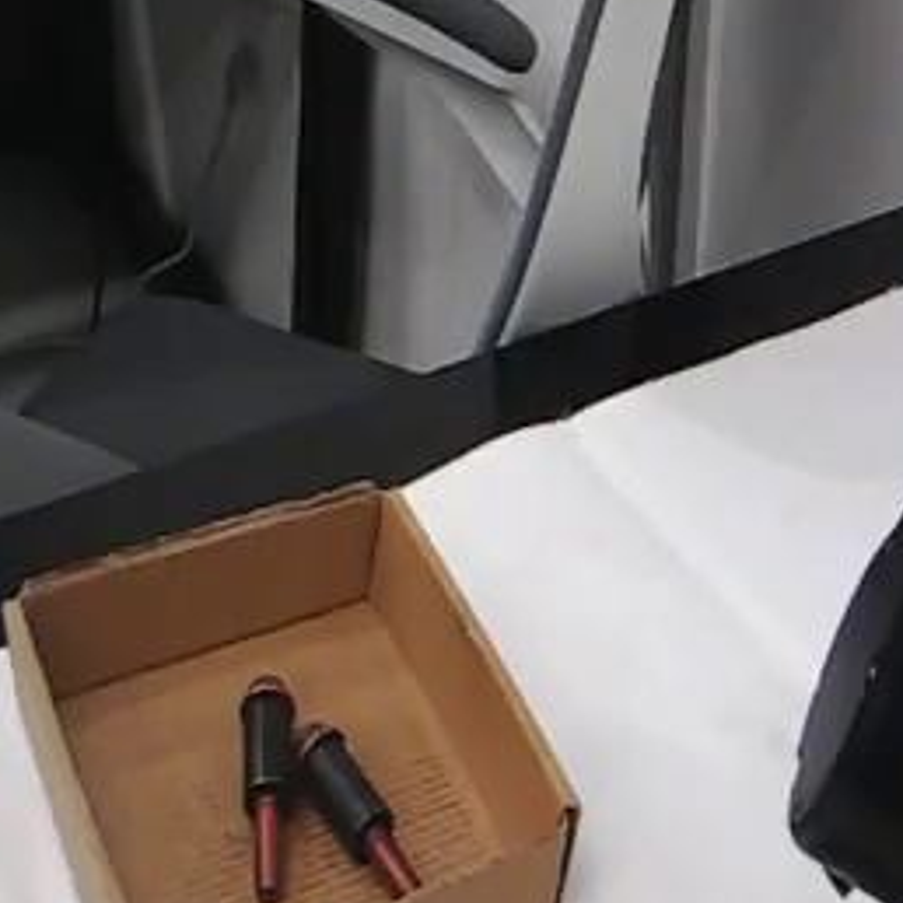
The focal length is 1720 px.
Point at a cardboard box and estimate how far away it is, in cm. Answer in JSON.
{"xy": [138, 649], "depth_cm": 52.0}
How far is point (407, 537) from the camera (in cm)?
53.1
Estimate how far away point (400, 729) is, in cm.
51.3
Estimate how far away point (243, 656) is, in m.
0.533
